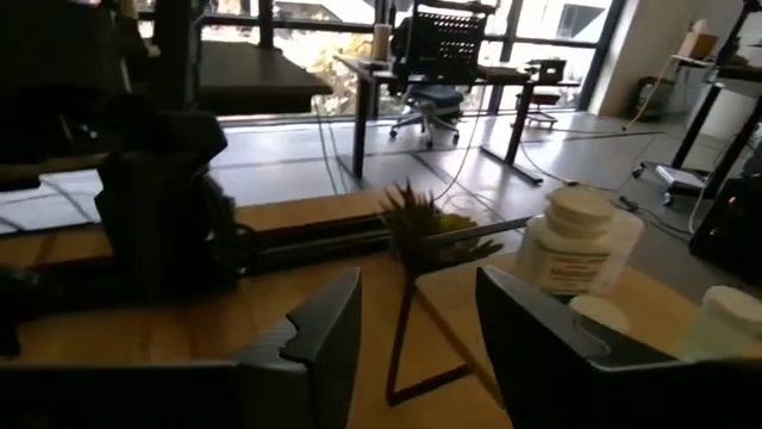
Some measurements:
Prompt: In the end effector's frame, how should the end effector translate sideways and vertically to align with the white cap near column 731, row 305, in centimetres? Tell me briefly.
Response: You'd move 16.7 cm to the right and 5.9 cm down.

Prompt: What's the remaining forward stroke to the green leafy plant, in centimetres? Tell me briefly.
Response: Approx. 34.6 cm.

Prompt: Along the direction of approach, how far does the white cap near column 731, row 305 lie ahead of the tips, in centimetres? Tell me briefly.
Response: The white cap near column 731, row 305: 7.4 cm.

